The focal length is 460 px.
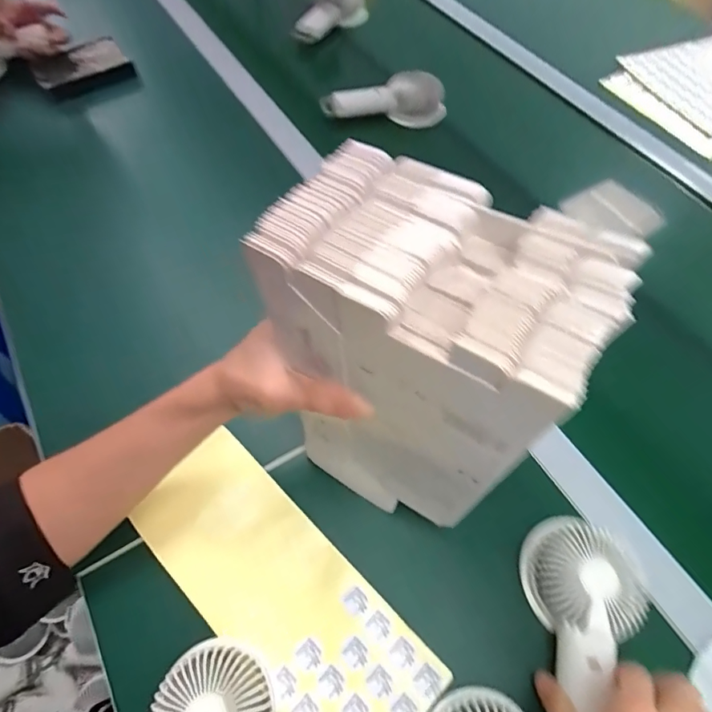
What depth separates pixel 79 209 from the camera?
90.8cm

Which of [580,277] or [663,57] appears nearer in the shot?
[580,277]

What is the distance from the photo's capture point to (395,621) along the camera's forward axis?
380 millimetres

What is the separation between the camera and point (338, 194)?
0.670 feet

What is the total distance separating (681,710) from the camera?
0.289 metres

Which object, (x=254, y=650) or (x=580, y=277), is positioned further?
(x=254, y=650)

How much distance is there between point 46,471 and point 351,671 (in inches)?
11.06

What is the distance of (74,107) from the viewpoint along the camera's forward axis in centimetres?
74.4

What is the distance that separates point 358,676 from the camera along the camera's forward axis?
35.8cm

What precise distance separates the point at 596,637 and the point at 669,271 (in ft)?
3.002

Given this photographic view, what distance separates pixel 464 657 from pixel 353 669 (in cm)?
8.8

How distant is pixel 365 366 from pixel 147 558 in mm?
303

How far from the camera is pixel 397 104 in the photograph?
693 mm

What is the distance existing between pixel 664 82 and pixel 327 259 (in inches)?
31.08

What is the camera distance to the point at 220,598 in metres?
0.383

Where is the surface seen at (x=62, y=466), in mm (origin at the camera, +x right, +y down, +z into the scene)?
(-226, 85, 357)

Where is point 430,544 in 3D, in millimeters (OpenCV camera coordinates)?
(65, 163, 402)

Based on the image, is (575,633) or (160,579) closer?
(575,633)

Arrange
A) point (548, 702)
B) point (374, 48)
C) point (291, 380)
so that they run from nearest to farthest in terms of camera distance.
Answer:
point (291, 380) → point (548, 702) → point (374, 48)

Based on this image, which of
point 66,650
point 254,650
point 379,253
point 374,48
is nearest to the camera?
point 379,253

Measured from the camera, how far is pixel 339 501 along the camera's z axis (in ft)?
1.395

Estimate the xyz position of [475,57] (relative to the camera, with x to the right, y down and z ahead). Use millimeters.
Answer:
(267, -670, 1042)

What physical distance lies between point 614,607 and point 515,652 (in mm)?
83
